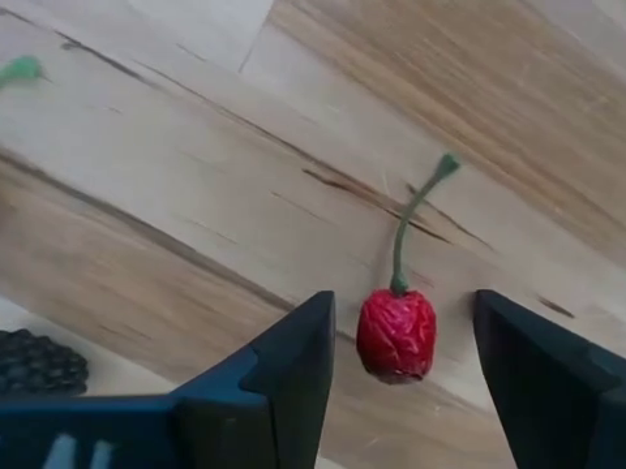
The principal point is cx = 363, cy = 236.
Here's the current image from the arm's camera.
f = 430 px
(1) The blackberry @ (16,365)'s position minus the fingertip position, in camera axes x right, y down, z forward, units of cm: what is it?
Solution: (-10.0, 1.4, -0.3)
